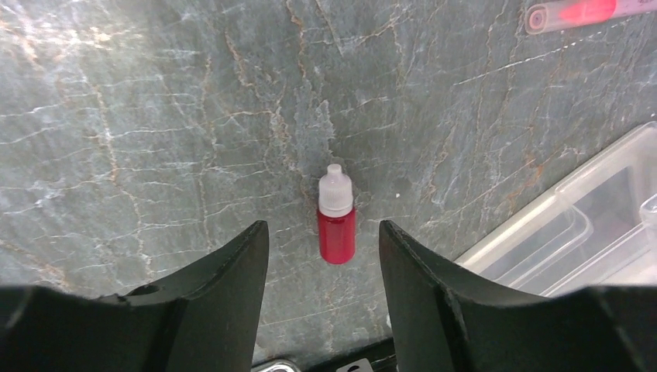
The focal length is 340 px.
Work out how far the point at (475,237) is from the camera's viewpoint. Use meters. Maybe 0.247 meters.
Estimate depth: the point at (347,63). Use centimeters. It's 14.3 centimeters away.
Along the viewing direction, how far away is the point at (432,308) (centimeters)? I'd say 7.4 centimeters.
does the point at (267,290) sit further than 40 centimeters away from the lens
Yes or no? No.
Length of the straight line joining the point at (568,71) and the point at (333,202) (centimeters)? It's about 14.8 centimeters.
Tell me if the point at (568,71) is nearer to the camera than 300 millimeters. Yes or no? Yes.
